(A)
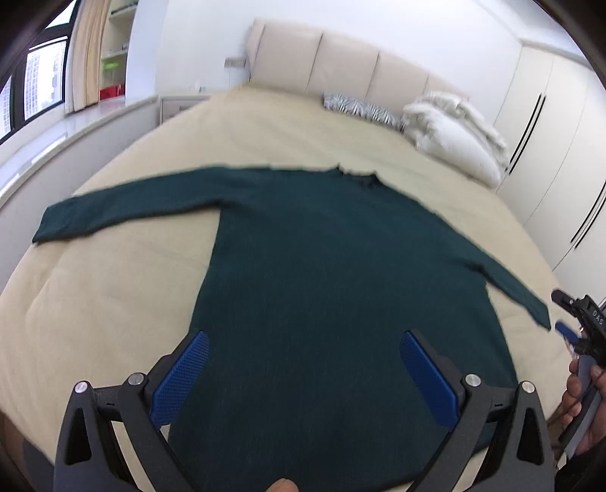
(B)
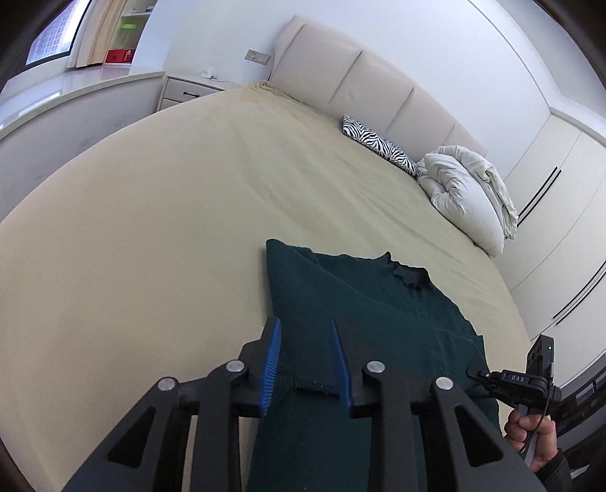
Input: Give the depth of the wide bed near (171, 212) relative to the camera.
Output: about 0.205 meters
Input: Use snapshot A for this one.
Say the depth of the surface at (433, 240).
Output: about 0.357 meters
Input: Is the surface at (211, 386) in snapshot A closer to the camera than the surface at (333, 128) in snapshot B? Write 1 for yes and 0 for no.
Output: 1
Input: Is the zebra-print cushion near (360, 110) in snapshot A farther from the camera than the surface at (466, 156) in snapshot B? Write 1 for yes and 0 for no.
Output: 1
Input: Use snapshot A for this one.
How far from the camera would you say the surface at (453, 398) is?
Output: about 0.068 meters
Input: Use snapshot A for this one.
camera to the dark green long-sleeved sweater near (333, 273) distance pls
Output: about 0.252 meters
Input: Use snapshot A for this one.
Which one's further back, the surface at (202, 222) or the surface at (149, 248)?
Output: the surface at (202, 222)
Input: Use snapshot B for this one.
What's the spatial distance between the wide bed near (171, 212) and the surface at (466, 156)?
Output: about 1.417 meters
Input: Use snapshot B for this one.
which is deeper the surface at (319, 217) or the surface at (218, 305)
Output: the surface at (319, 217)
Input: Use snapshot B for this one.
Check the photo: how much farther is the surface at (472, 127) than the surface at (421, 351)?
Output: about 1.108 meters
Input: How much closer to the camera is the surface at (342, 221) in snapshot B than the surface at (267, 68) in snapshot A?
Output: 0.937 meters
